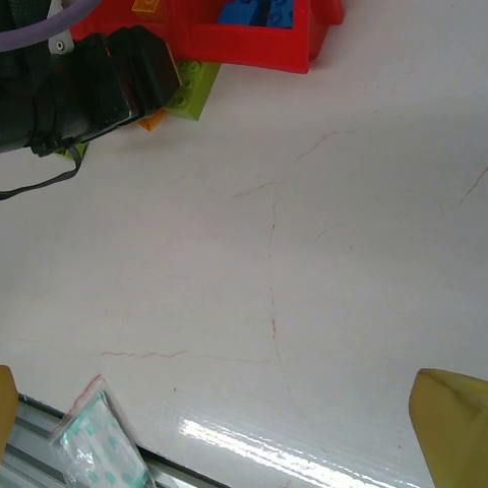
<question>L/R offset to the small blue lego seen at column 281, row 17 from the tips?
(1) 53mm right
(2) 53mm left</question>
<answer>(1) 53mm right</answer>
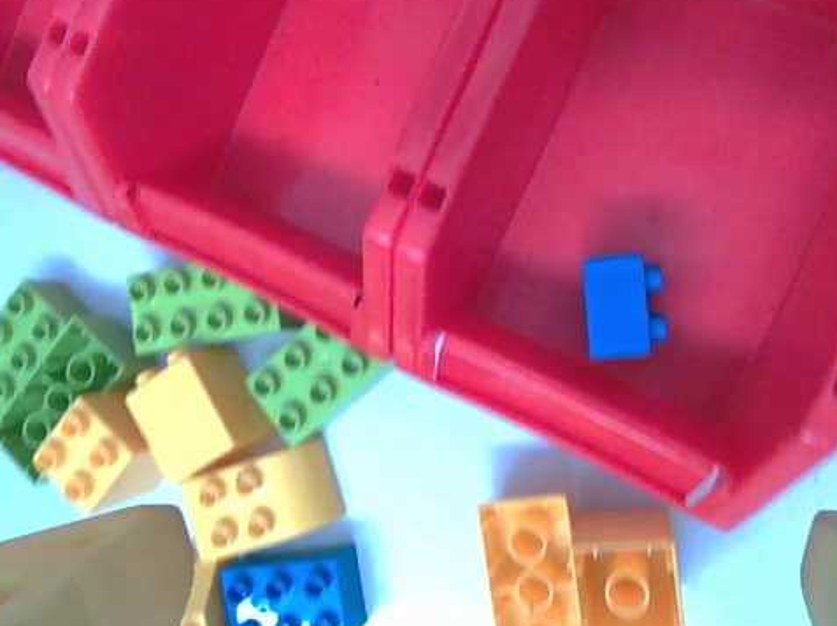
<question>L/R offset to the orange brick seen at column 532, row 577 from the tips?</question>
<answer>13mm right</answer>
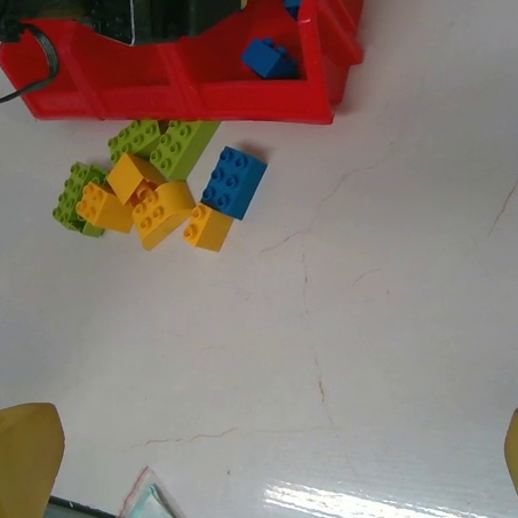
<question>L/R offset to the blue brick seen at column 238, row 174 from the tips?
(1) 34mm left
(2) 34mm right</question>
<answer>(1) 34mm left</answer>
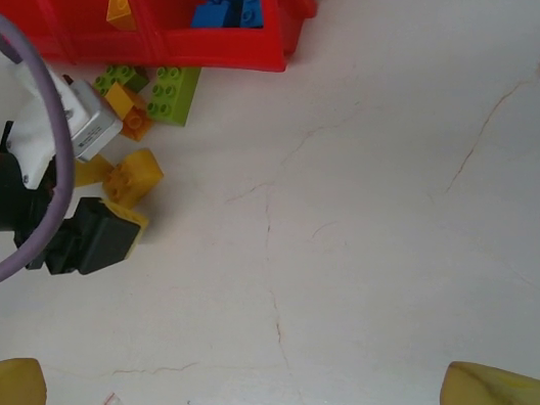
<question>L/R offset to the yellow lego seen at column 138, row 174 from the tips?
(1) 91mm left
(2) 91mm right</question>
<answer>(1) 91mm left</answer>
